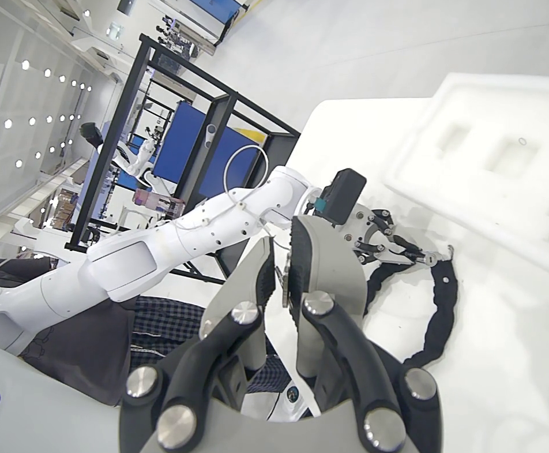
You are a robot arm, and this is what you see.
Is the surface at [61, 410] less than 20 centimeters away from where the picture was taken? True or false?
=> false
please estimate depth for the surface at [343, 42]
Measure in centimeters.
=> I'd estimate 200.1 centimeters.
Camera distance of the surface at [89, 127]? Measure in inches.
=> Somewhere near 97.6 inches.
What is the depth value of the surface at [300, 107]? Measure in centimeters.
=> Approximately 222.7 centimeters.
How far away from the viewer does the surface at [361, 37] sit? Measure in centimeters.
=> About 184.3 centimeters from the camera.
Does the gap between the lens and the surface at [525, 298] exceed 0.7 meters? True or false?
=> false
